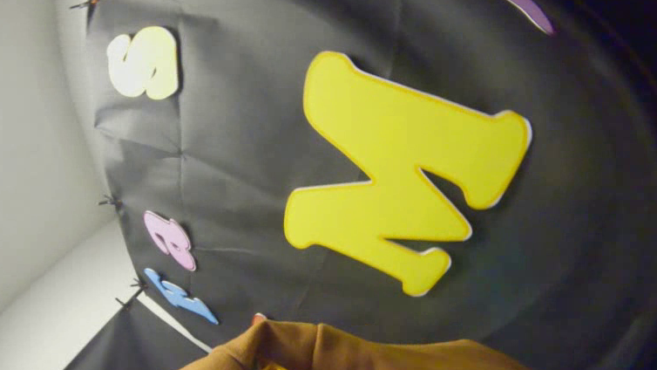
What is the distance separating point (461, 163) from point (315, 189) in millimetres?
220

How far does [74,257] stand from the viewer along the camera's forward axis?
4.218 ft

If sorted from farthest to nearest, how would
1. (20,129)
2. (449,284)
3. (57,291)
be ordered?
(57,291) > (20,129) > (449,284)

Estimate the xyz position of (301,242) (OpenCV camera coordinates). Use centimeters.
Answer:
(-4.7, 11.4, 48.2)

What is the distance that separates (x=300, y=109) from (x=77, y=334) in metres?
1.678

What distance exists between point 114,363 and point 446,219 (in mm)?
1355

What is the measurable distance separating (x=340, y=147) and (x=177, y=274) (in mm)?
690

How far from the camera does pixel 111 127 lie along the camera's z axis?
1.950 feet

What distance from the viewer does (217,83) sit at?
1.422ft

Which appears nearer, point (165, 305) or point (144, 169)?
point (144, 169)

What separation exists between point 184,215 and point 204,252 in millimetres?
120

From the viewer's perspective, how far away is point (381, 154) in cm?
36.6

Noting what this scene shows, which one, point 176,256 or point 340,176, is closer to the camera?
point 340,176

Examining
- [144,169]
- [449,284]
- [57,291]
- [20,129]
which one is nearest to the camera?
[449,284]

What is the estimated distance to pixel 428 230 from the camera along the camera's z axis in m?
0.382

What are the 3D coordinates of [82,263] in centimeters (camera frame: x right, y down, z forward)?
(-163.0, 53.8, 126.4)

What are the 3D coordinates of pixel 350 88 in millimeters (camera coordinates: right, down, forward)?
(36, -140, 343)

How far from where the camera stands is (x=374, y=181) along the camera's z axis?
38.6 cm

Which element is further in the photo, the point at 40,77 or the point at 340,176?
the point at 40,77

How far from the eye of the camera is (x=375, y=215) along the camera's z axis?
407 mm

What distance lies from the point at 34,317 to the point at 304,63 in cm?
206.1

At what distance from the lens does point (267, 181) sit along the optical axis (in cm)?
47.0

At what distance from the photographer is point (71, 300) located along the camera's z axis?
100.9 cm
